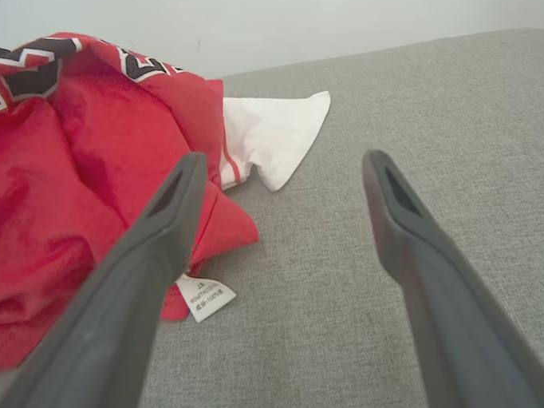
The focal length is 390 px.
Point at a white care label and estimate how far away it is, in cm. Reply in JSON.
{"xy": [206, 295], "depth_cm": 20.4}
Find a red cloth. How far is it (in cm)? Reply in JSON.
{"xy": [26, 161], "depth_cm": 19.1}
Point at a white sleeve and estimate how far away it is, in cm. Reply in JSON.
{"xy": [270, 125], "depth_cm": 33.8}
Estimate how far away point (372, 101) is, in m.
0.35
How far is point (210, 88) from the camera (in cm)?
26.8
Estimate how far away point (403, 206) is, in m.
0.09
